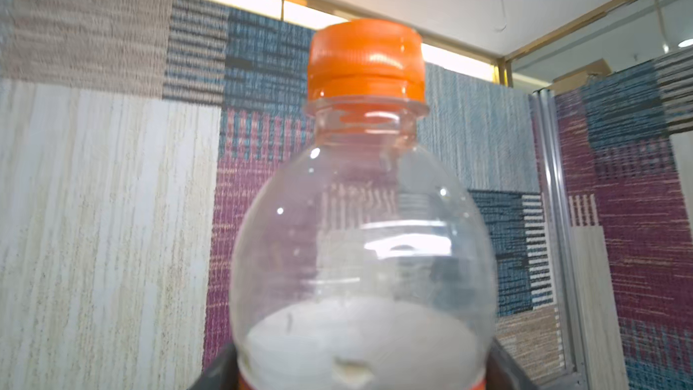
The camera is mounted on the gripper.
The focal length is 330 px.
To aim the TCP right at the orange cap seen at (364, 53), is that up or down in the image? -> up
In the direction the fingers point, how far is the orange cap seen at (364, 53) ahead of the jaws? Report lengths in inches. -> 1.2
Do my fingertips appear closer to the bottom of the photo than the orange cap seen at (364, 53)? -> yes
